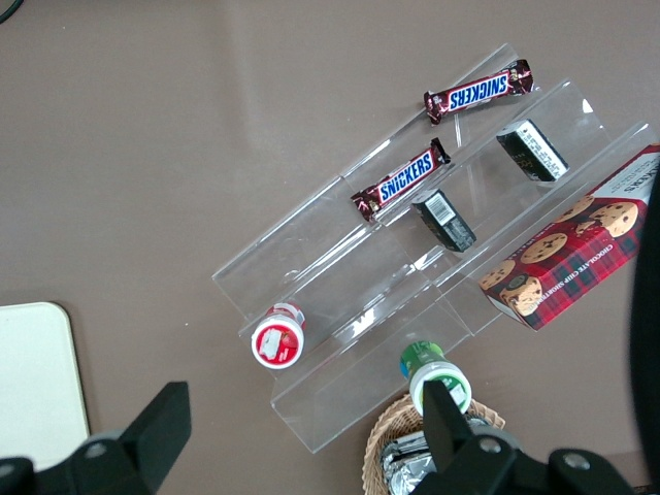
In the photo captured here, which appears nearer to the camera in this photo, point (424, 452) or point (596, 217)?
point (596, 217)

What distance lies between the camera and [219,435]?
613mm

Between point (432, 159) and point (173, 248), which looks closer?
point (432, 159)

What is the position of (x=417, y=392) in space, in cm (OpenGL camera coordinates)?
(7.5, -13.7, -38.0)

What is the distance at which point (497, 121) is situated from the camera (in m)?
0.566

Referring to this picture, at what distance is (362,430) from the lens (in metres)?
0.619

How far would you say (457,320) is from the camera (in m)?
0.455

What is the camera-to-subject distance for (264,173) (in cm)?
57.9

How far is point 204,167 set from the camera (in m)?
0.575

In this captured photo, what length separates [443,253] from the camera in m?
0.565

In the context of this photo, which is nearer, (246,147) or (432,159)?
(432,159)

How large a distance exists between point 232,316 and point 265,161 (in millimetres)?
229

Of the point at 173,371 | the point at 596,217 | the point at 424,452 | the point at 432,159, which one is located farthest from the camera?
the point at 173,371

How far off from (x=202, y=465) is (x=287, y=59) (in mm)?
604

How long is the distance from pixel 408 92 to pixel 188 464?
633 mm

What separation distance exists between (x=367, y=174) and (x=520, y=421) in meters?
0.437

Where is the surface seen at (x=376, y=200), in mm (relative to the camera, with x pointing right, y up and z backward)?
(50, 54, -506)

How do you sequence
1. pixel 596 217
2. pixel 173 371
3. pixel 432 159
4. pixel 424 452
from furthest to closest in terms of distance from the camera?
1. pixel 173 371
2. pixel 424 452
3. pixel 432 159
4. pixel 596 217

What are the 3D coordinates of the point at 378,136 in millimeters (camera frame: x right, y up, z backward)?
(60, 152, -577)

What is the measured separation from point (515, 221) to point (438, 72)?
0.230 metres

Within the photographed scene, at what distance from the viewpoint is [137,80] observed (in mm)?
561

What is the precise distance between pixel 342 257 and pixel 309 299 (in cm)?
8.0

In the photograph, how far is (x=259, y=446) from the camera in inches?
24.26
